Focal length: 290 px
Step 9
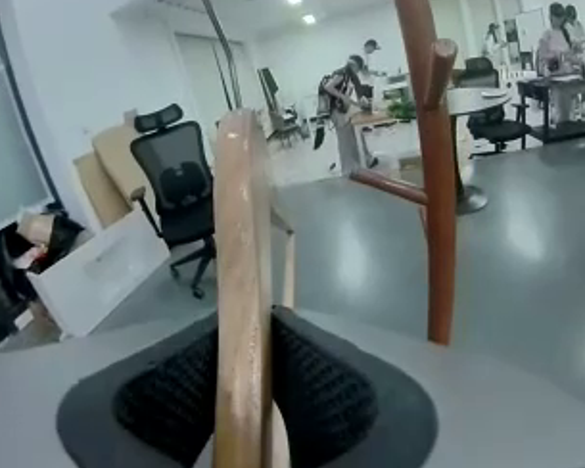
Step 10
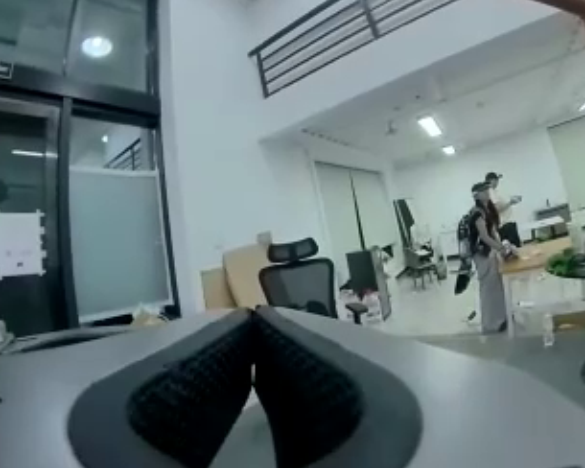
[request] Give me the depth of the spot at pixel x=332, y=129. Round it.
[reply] Approximately 411 cm.
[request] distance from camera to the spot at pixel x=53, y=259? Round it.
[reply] Approximately 192 cm.
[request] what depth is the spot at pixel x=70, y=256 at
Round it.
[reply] Approximately 202 cm.
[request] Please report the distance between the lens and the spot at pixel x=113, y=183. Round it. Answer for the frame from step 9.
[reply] Approximately 251 cm.
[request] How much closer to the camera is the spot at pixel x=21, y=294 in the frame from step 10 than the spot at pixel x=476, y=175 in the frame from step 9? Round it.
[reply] 74 cm.
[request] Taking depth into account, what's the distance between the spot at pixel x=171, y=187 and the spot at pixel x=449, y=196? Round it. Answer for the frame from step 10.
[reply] Approximately 626 cm.
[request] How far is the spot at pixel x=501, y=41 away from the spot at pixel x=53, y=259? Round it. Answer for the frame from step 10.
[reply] Approximately 448 cm.
